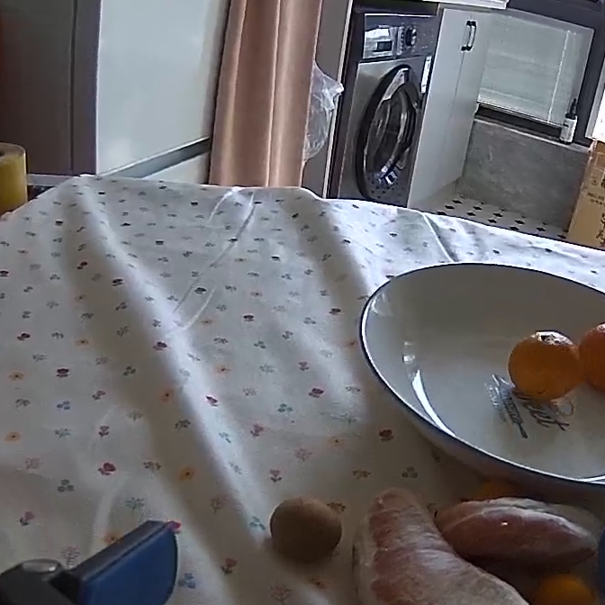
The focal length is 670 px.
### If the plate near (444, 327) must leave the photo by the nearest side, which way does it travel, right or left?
right

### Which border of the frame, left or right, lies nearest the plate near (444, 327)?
right

